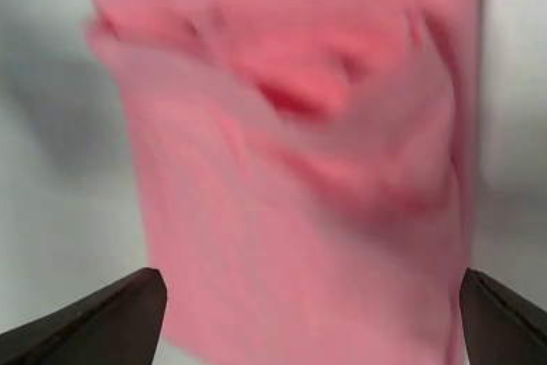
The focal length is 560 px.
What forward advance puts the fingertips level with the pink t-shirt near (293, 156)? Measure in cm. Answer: roughly 8.8 cm
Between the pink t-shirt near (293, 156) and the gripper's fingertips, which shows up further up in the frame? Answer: the pink t-shirt near (293, 156)
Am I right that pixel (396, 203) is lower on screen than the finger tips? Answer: no
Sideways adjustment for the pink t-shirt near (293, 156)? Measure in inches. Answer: left 0.5 in
